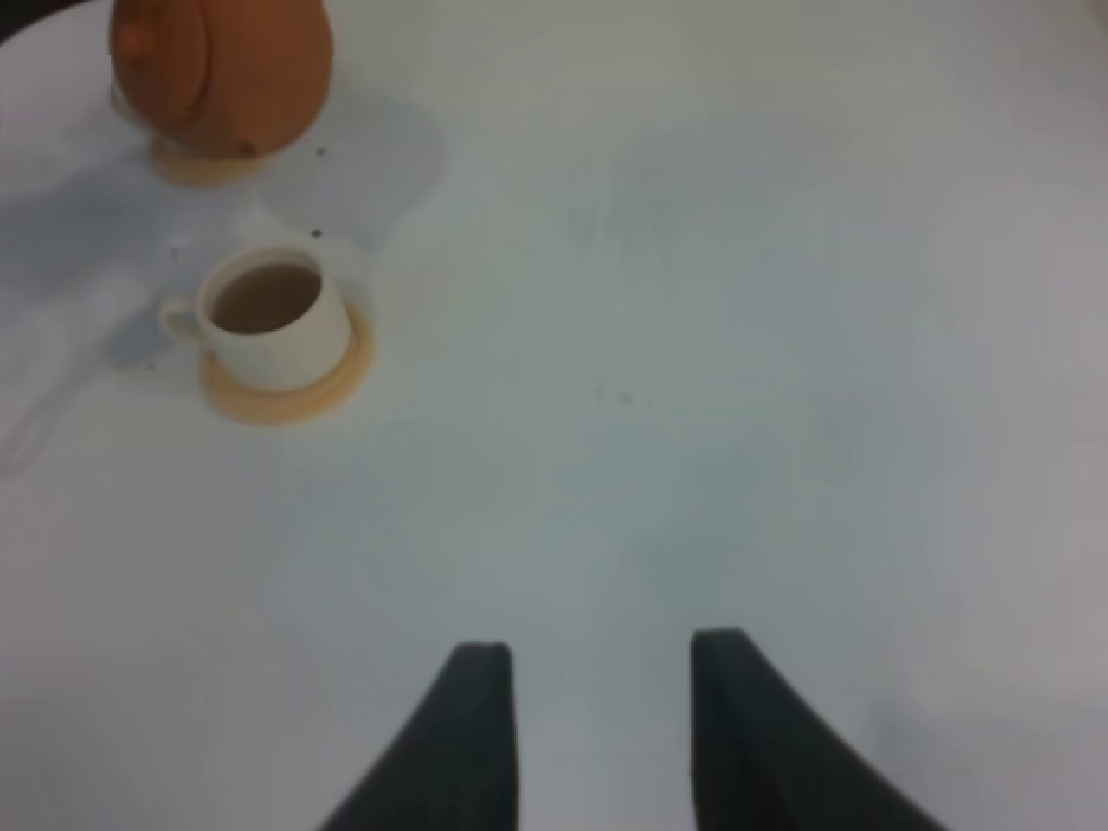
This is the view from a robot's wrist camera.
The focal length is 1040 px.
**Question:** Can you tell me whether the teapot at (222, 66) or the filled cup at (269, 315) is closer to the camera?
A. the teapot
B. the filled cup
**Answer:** A

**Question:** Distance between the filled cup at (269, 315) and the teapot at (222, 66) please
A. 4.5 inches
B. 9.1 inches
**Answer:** A

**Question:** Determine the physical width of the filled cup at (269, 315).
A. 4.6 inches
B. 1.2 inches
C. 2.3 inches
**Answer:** C

